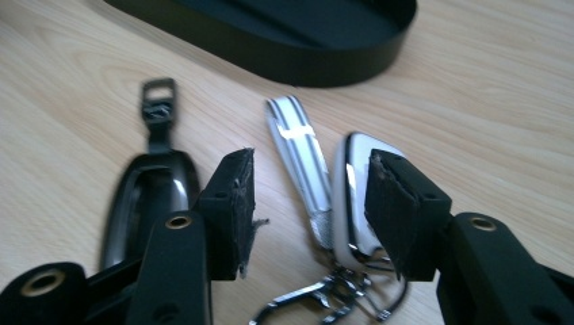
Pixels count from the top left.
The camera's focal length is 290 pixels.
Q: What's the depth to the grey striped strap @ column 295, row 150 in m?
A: Roughly 0.143 m from the viewpoint.
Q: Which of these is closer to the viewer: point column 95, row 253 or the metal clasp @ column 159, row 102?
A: It's point column 95, row 253.
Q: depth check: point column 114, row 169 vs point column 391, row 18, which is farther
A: Probably point column 391, row 18.
